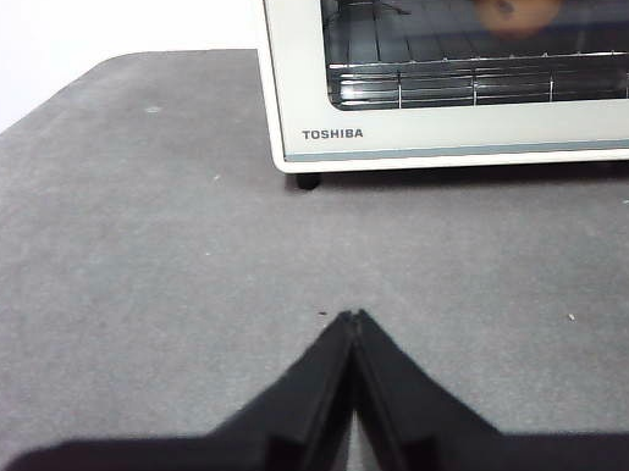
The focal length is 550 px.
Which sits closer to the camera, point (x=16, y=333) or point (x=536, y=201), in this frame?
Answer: point (x=16, y=333)
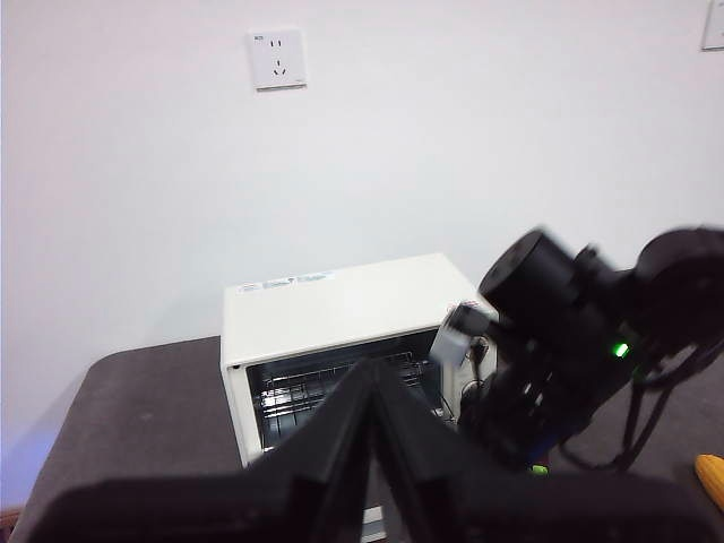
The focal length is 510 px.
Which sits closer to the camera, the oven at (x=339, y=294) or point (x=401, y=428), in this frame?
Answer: point (x=401, y=428)
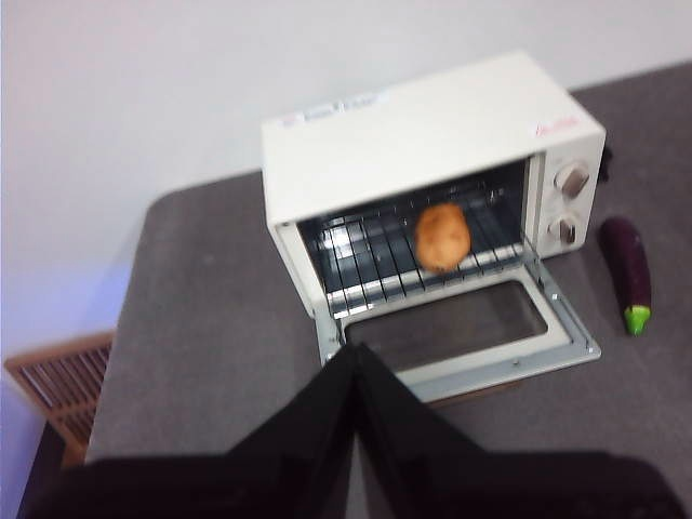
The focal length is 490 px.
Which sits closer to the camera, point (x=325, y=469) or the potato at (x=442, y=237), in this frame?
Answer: point (x=325, y=469)
